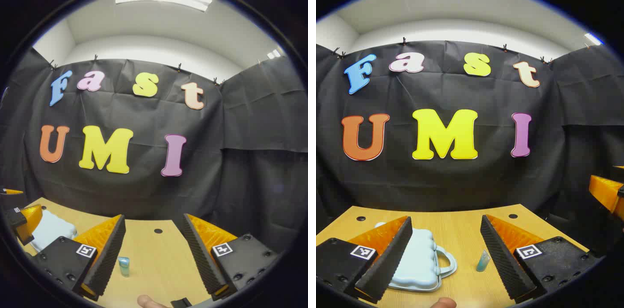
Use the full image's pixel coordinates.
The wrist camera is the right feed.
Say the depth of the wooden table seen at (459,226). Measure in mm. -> 563 millimeters from the camera.
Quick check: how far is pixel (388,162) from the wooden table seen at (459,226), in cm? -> I'd say 50.8 centimeters.
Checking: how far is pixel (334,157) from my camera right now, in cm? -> Close to 53.6 centimeters.
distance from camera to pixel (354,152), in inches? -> The camera is 22.7 inches from pixel (354,152).
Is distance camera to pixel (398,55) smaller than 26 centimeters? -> no
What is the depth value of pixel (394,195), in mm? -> About 635 millimeters.
